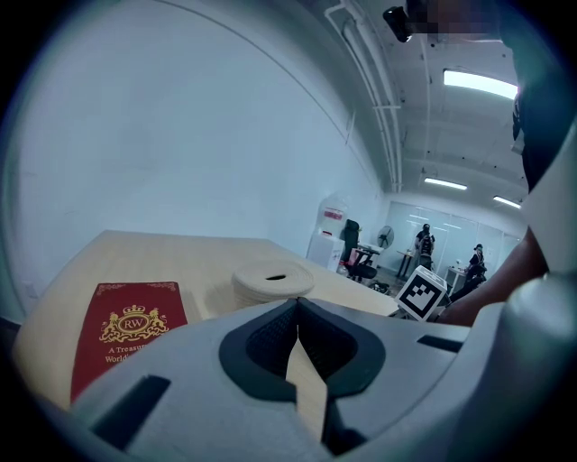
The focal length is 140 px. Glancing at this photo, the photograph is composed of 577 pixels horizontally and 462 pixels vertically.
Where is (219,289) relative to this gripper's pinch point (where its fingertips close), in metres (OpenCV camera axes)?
(-0.205, 0.101, 0.218)

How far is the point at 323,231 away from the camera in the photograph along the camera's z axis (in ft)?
4.853

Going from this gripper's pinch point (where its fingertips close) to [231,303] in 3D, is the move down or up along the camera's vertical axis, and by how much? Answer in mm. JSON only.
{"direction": "down", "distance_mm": 118}

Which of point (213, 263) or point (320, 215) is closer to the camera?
point (213, 263)

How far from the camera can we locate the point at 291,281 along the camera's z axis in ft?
1.009

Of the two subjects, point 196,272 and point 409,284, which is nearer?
point 409,284

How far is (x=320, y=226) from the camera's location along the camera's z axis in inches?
58.80

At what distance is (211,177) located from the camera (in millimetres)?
664

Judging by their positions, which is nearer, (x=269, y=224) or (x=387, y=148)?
(x=269, y=224)

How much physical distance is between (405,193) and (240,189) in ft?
17.247

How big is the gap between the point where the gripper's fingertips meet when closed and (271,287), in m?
0.154

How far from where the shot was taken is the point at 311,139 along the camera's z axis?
1132 mm

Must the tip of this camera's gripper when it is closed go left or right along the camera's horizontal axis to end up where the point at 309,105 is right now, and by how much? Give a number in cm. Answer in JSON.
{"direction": "right", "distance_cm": 15.2}

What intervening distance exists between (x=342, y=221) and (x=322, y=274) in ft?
3.126

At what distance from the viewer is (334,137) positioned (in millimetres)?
1374

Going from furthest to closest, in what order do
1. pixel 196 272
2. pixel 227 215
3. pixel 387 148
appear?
1. pixel 387 148
2. pixel 227 215
3. pixel 196 272

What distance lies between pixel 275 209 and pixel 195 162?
2.086ft

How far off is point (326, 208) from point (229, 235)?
3.373 ft

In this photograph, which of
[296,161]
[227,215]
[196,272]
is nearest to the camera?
[196,272]

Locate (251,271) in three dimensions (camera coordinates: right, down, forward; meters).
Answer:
(-0.096, 0.091, 0.303)

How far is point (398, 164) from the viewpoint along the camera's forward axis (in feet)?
8.031

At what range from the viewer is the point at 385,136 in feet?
5.959

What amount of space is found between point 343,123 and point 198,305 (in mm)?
2190

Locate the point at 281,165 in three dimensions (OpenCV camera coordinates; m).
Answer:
(-0.082, -0.512, 0.986)

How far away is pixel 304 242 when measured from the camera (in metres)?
1.446

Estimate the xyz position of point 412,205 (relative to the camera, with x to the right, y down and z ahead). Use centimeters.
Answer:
(397.2, -88.8, 362.1)

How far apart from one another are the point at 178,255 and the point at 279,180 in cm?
82.7
